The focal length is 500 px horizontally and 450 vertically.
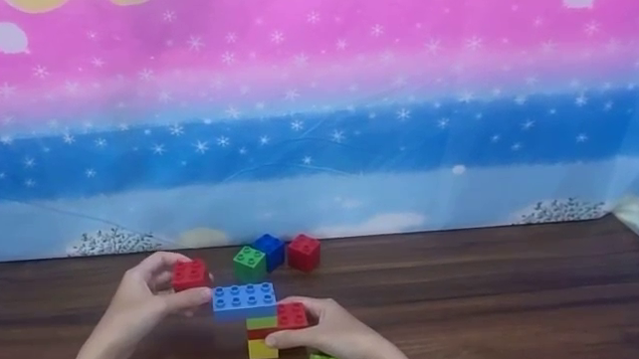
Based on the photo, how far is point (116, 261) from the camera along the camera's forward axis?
2.265ft

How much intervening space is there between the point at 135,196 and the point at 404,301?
36.5 cm

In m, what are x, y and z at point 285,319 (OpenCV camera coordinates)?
(-0.038, 0.163, 0.541)

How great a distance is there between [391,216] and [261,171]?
204 mm

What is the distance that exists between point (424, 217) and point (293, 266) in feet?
0.66

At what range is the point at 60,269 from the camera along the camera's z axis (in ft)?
2.16

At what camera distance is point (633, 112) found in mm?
734

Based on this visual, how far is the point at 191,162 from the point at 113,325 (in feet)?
0.87

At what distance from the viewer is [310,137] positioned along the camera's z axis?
2.099 feet

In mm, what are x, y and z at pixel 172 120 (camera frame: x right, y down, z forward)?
(-179, -80, 587)

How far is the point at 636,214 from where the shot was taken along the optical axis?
0.80 m

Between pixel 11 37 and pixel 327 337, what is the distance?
0.48m

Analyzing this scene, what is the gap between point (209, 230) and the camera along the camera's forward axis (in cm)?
68.7

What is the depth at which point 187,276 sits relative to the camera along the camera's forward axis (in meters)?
0.48

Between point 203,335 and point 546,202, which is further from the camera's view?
point 546,202

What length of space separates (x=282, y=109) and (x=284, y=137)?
4.2cm

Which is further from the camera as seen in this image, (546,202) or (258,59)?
(546,202)

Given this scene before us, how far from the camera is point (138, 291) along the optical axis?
17.78 inches

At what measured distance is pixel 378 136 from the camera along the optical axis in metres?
0.66

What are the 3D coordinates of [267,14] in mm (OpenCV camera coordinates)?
(-57, -205, 544)
